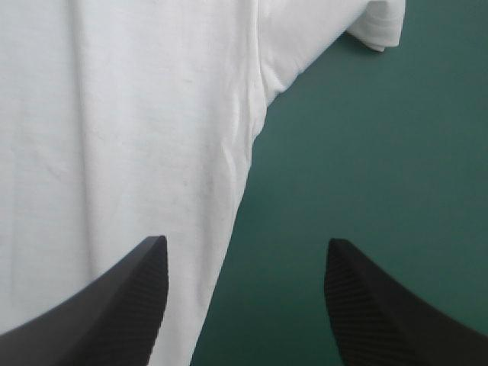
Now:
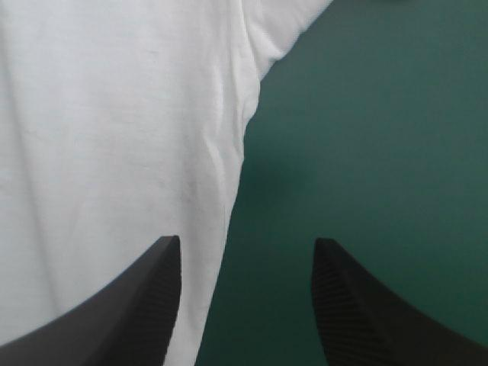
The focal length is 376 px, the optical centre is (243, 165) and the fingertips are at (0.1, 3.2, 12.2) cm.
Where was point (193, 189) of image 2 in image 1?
[210, 187]
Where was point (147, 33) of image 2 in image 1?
[185, 67]
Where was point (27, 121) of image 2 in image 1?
[92, 124]
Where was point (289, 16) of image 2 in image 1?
[291, 61]
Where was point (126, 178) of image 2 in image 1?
[158, 176]
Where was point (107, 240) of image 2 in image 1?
[138, 225]
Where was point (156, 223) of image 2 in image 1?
[178, 213]
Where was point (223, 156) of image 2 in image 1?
[235, 162]
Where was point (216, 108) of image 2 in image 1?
[233, 124]
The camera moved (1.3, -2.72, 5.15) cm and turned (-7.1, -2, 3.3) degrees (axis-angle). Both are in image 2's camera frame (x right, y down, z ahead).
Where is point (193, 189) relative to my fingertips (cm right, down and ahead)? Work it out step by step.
Match in image 1: (210, 187)
Lens distortion: small
With the camera's turn undone = (210, 187) rotated by (7.1, 2, -3.3) degrees = (223, 142)
Shift in y = 142 - 189 = -47 px
Pixels from centre = 142 - 165 = -23 px
Depth = (focal length * move down - pixels from centre * move ahead) / shift = (376 * (-2.72) - (-23) * 5.15) / (-47) = (-1022.72 - (-118.45)) / (-47) = -904.27 / (-47) = 19.2 cm
Right of the camera = (x - centre x) * depth / focal length = (193 - 243) * 19.2 / 376 = -2.6 cm
Down from the camera = (y - centre y) * depth / focal length = (189 - 165) * 19.2 / 376 = 1.2 cm
From the fingertips = (right, down, depth) - fingertips = (-2.6, 1.2, 19.2) - (0.1, 3.2, 12.2) = (-2.7, -2.0, 7.0) cm
Between the fingers? no
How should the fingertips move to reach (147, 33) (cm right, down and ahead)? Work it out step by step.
Match in image 1: (185, 67)
Lens distortion: small
With the camera's turn undone = (185, 67) rotated by (7.1, 2, -3.3) degrees = (189, 19)
Shift in x = 189 - 147 = 42 px
Pixels from centre = 189 - 243 = -54 px
Depth = (focal length * move right - pixels from centre * move ahead) / shift = (376 * 1.3 - (-54) * 5.15) / 42 = (488.8 - (-278.1)) / 42 = 766.9 / 42 = 18.3 cm
Right of the camera = (x - centre x) * depth / focal length = (147 - 243) * 18.3 / 376 = -4.7 cm
Down from the camera = (y - centre y) * depth / focal length = (33 - 165) * 18.3 / 376 = -6.4 cm
From the fingertips = (right, down, depth) - fingertips = (-4.7, -6.4, 18.3) - (0.1, 3.2, 12.2) = (-4.8, -9.6, 6.1) cm
Between the fingers? no
